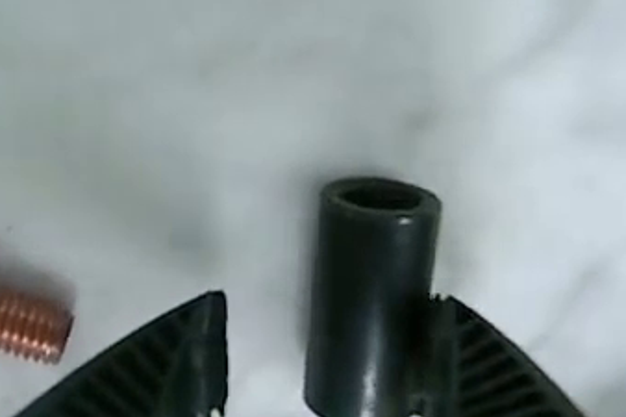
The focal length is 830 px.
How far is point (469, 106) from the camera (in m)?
0.12
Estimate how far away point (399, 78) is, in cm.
12.1
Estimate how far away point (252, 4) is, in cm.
11.8
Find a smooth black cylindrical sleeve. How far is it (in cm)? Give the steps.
Location: (369, 299)
Endpoints: (309, 299), (431, 308)
Size in the image = √((431 − 309)² + (308 − 299)²) = 122 px
Actual size ≈ 1.7 cm
Distance from the camera = focal length × actual size / size in the image = 830 × 1.7 / 122 = 11.6 cm
